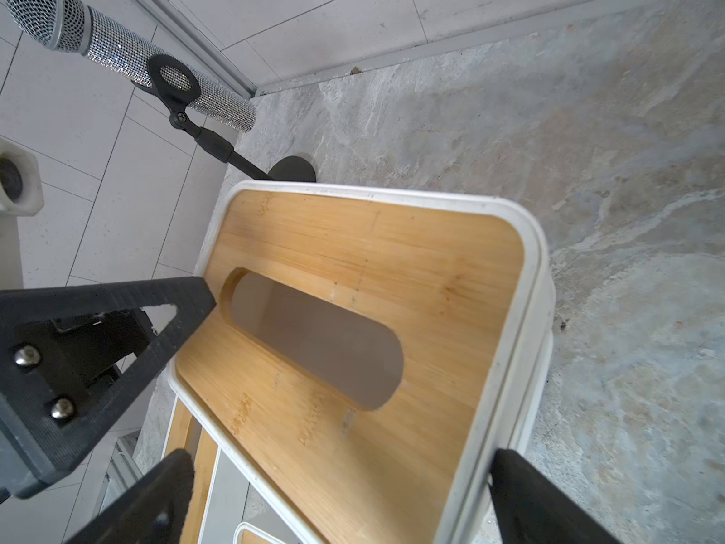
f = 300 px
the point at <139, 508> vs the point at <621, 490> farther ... the point at <621, 490>
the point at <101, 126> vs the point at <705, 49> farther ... the point at <101, 126>
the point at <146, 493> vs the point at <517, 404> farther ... the point at <517, 404>
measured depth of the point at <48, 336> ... 0.121 m
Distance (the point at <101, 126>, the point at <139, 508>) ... 0.643 m
